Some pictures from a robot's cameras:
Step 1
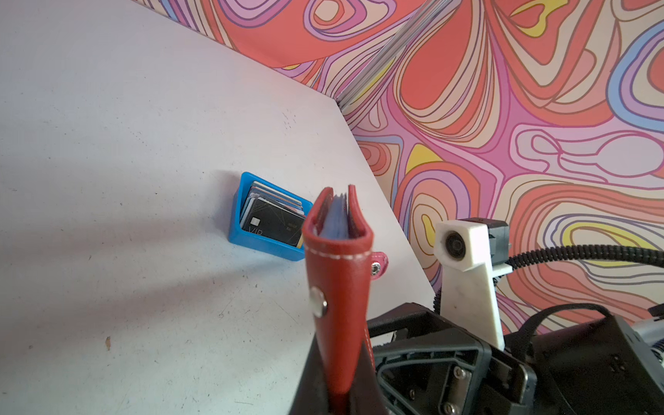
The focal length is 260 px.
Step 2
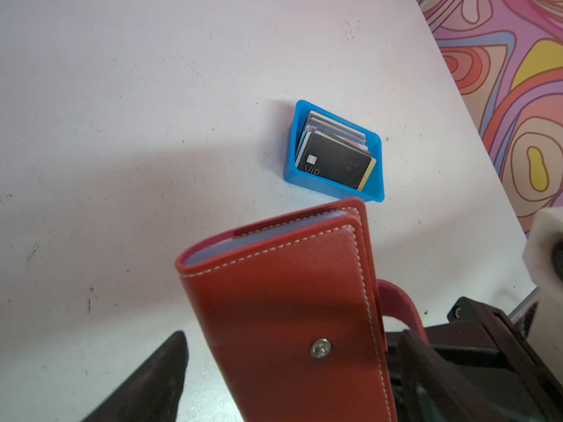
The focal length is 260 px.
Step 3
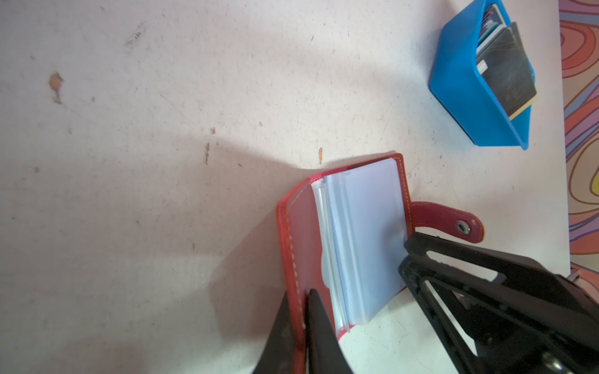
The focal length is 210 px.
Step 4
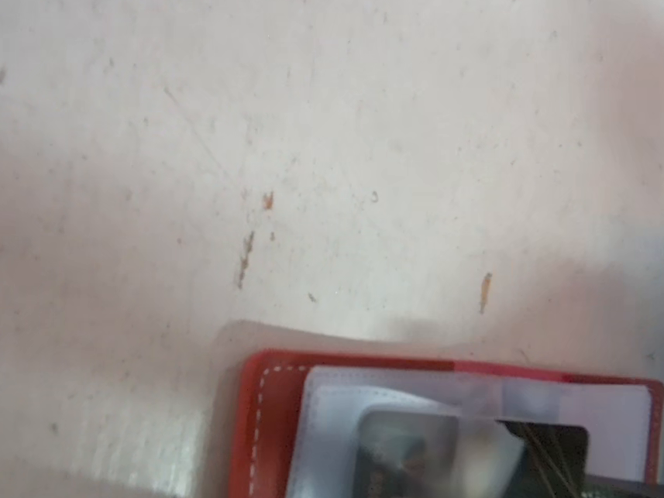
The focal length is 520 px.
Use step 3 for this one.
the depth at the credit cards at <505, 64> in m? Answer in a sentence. The depth at the credit cards at <505, 64> is 0.184 m.
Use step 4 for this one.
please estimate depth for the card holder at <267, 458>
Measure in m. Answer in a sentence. The card holder at <267, 458> appears at a camera distance of 0.095 m.
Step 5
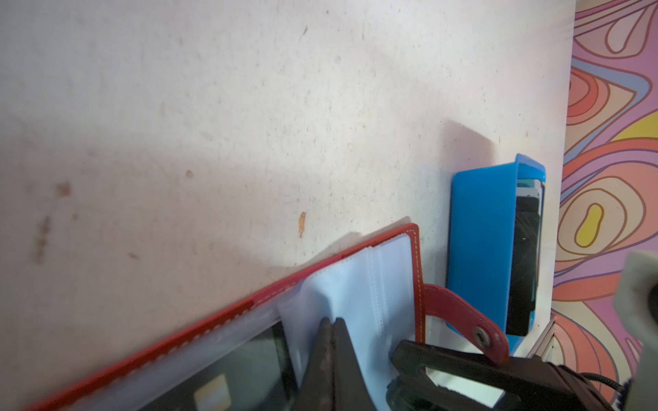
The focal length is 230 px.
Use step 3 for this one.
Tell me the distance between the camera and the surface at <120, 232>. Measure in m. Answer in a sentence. Measured from the camera, the surface at <120, 232> is 0.087 m away.
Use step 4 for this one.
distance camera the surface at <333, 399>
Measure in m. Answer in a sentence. Along the camera's viewing axis, the surface at <333, 399> is 0.099 m out.
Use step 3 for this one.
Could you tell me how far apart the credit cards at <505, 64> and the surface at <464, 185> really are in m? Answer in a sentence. The actual distance between the credit cards at <505, 64> and the surface at <464, 185> is close to 0.110 m.
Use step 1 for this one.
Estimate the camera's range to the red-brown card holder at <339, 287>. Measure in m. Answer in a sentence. Seen from the camera, the red-brown card holder at <339, 287> lies at a depth of 0.062 m.
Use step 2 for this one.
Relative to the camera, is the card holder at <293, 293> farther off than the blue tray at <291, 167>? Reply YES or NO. NO
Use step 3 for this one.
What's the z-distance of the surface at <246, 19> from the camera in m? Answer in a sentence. From the lens, the surface at <246, 19> is about 0.113 m away.
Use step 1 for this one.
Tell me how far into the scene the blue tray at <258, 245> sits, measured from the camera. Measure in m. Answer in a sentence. The estimated depth of the blue tray at <258, 245> from the camera is 0.343 m.
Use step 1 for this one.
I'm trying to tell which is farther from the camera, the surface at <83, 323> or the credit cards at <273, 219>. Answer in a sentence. Of the surface at <83, 323> and the credit cards at <273, 219>, the one with the larger depth is the credit cards at <273, 219>.
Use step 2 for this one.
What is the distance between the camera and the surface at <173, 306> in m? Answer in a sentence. The z-distance from the camera to the surface at <173, 306> is 0.226 m.
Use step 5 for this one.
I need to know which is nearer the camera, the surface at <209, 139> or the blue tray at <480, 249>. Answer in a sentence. Between the surface at <209, 139> and the blue tray at <480, 249>, the one closer to the camera is the surface at <209, 139>.
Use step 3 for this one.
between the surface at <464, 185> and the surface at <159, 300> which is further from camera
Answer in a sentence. Between the surface at <464, 185> and the surface at <159, 300>, the more distant from the lens is the surface at <464, 185>.
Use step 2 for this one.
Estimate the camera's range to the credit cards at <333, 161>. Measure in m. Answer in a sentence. From the lens, the credit cards at <333, 161> are about 0.295 m away.
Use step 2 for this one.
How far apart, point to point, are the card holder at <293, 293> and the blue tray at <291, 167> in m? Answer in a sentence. The vector from the card holder at <293, 293> to the blue tray at <291, 167> has a length of 0.199 m.
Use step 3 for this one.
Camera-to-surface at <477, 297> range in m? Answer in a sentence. The camera is separated from the surface at <477, 297> by 0.111 m.
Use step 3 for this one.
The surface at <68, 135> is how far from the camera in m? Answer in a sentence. Along the camera's viewing axis, the surface at <68, 135> is 0.080 m out.
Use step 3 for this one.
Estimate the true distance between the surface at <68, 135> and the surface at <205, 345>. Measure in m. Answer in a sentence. Measured point to point, the surface at <68, 135> and the surface at <205, 345> are 0.103 m apart.
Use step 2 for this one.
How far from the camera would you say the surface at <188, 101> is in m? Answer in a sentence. The camera is separated from the surface at <188, 101> by 0.283 m.
